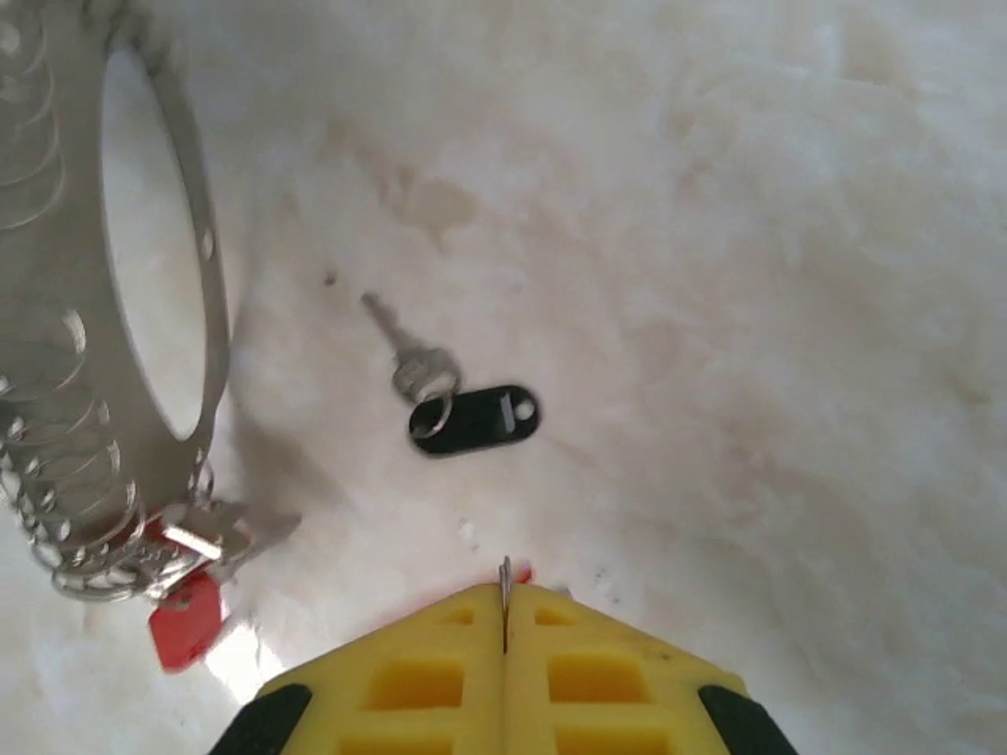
What is the longest dimension of the black-tagged key at (501, 416)?
49 mm.

Compared to 50 mm, is the black-tagged key at (501, 416) wider? True or false?
False.

Judging from the image, how far is the silver key at (428, 373) from the black-tagged key at (501, 416)?
32 mm.

Could you estimate how far the black-tagged key at (501, 416) is from the camera?
228 mm.

